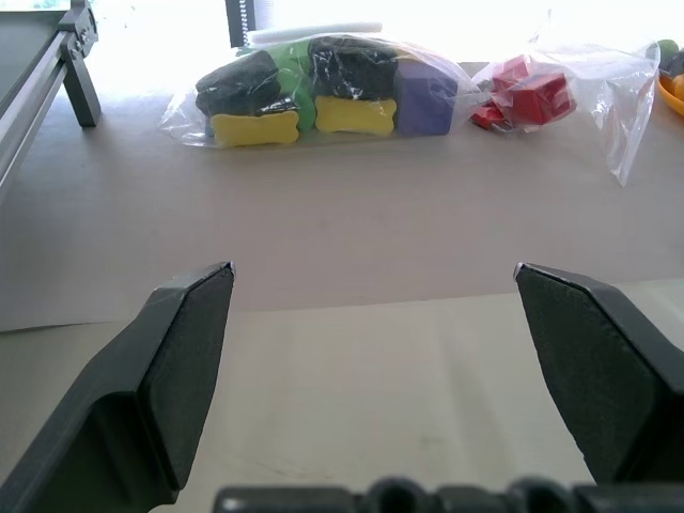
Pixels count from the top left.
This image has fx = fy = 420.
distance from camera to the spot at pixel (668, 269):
248 millimetres
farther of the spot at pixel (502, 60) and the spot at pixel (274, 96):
the spot at pixel (502, 60)
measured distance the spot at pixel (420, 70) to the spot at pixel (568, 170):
143 millimetres
